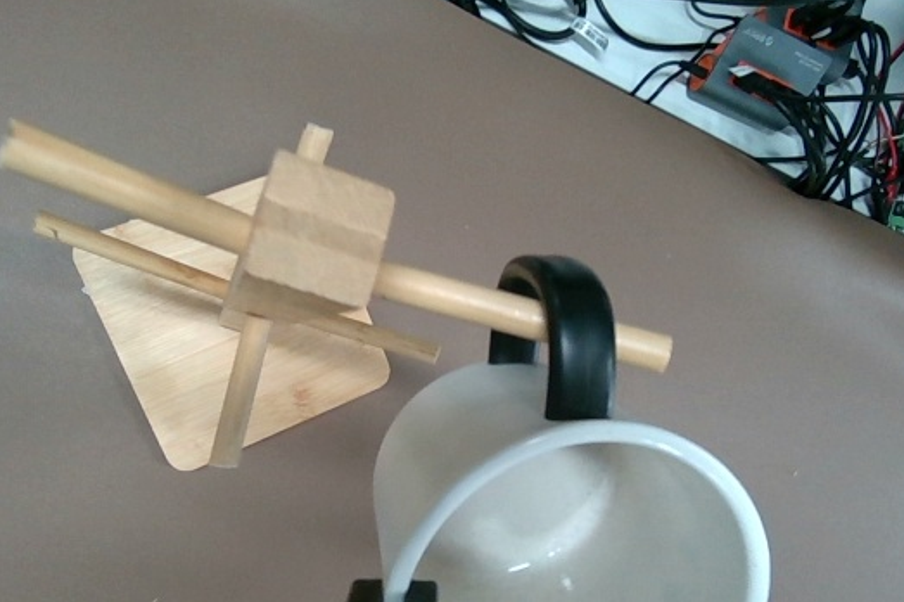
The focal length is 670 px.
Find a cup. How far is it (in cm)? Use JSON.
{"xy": [592, 547], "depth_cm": 21.1}
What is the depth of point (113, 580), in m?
0.435
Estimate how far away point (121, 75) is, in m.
0.422
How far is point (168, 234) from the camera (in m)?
0.416
